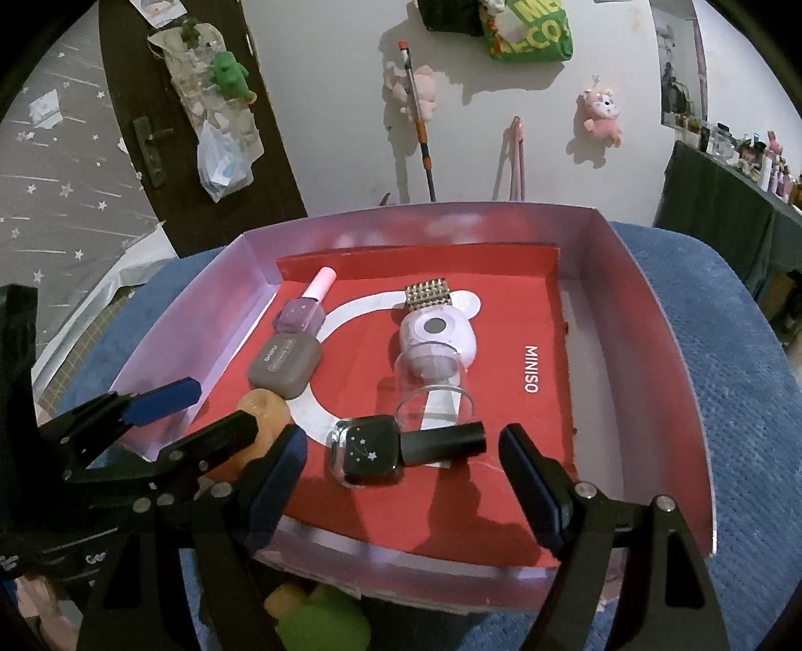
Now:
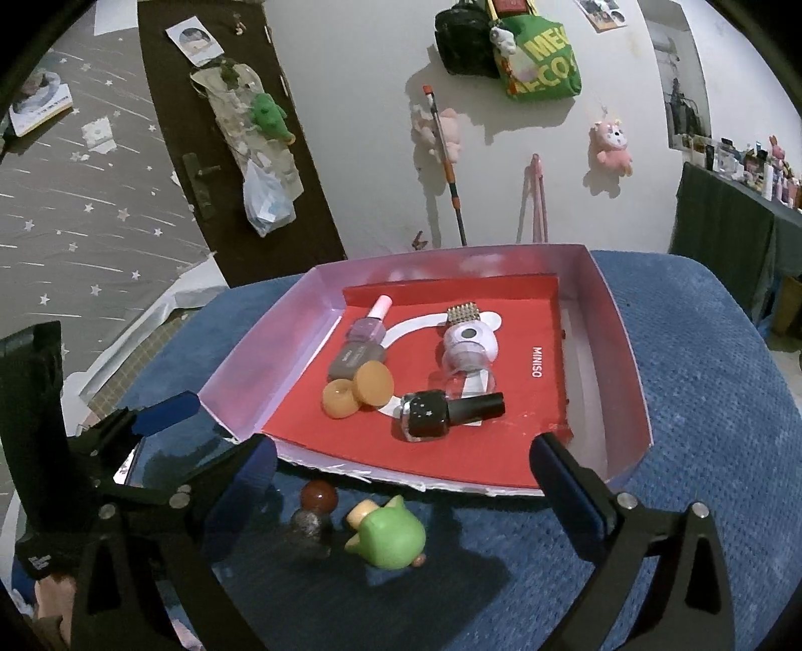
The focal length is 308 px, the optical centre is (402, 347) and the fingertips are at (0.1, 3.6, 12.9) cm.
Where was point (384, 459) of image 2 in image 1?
[314, 512]
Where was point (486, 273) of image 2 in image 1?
[461, 239]
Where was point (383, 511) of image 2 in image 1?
[304, 608]
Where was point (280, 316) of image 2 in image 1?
[202, 294]
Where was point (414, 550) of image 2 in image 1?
out of view
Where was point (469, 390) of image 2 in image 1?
[434, 410]
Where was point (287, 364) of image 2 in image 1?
[210, 358]
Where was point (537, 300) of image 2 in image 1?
[528, 278]
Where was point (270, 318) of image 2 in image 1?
[190, 297]
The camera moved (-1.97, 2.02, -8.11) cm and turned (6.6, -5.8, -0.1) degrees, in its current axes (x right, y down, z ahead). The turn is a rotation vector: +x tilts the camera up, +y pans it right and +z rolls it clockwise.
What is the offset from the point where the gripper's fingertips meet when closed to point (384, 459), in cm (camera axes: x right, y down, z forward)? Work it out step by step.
Same point in image 1: (314, 512)
Lens distortion: too large to triangulate
Depth ≈ 21.6 cm
Right of the camera ≈ -1.3 cm
Down from the camera ≈ 8.2 cm
Offset = (right, down, depth) − fingertips = (-1.3, 8.2, 21.6) − (0.1, 3.6, 12.9) = (-1.4, 4.6, 8.7) cm
If I closed now, would that point be between the fingertips? no
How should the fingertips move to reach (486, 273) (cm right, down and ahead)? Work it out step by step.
Same point in image 1: (461, 239)
Lens distortion: small
Without the rotation = (461, 239) rotated by (-6.6, 5.8, 0.1) degrees = (492, 275)
Parallax in x = 492 − 486 = 6 px, too small to triangulate
Depth ≈ 30.8 cm
Right of the camera ≈ 8.9 cm
Down from the camera ≈ -7.8 cm
Offset = (right, down, depth) − fingertips = (8.9, -7.8, 30.8) − (0.1, 3.6, 12.9) = (8.8, -11.4, 17.9) cm
If I closed now, would that point be between the fingertips? no
